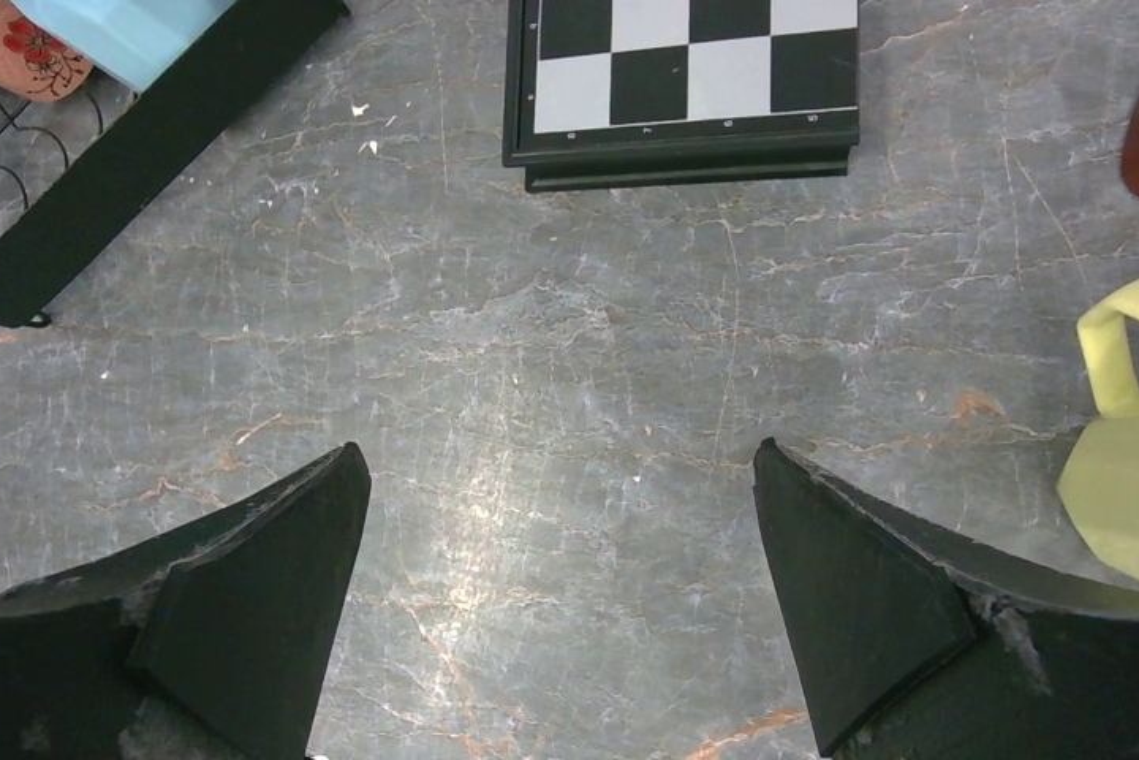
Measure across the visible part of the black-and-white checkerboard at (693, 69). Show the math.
Real span ≈ 14.2 cm
Edge pixels: (535, 69), (856, 69)
Apparent span = 856 - 535 = 321 px
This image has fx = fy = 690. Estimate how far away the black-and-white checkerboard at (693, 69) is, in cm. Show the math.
Distance from the camera = focal length * real span / apparent span = 690 * 14.2 / 321 = 30.5 cm
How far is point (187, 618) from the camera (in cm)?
7.9
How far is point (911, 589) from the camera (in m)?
0.082
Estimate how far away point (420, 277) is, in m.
0.371
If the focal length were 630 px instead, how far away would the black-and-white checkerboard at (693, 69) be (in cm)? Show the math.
Distance from the camera = focal length * real span / apparent span = 630 * 14.2 / 321 = 27.9 cm
